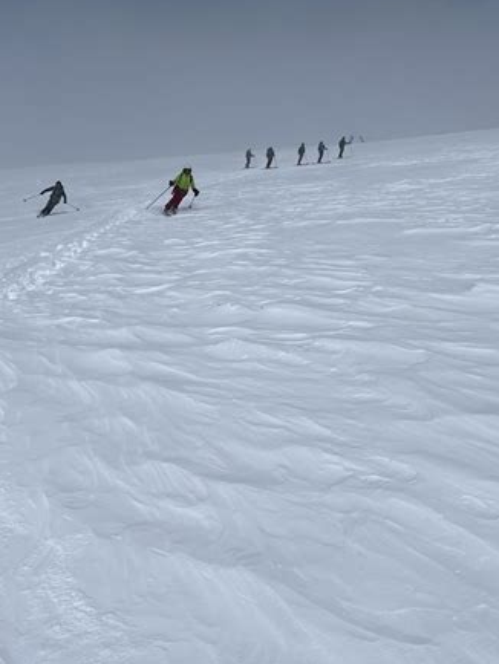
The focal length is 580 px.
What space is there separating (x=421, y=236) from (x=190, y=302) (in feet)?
13.2

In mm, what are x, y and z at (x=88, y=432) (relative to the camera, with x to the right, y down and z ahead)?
(-996, 619, 3565)

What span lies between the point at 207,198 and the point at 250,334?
14.0 metres

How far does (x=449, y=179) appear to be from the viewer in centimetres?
1550

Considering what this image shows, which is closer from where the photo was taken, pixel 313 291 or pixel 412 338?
pixel 412 338

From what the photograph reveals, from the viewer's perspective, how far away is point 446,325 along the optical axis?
4.90 m

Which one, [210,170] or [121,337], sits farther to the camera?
[210,170]

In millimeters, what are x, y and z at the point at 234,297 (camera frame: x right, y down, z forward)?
(-158, -372, 6292)

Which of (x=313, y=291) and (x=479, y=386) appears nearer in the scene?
(x=479, y=386)

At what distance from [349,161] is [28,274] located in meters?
23.4

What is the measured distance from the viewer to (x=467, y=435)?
10.6ft

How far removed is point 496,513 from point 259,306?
3.58 metres

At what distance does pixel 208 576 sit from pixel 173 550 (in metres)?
0.24

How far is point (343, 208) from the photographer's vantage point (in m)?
12.3

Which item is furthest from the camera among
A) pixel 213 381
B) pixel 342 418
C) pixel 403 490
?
pixel 213 381

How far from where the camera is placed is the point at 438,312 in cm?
521

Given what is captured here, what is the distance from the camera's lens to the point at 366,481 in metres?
2.90

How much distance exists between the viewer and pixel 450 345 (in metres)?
4.43

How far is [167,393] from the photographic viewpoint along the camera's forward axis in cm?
401

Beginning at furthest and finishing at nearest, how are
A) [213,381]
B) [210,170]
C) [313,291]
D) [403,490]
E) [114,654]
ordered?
[210,170]
[313,291]
[213,381]
[403,490]
[114,654]

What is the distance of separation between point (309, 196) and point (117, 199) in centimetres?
683

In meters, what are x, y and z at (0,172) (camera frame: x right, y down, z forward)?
(-19.18, -12.32, 45.03)

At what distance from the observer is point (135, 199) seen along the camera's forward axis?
18472mm
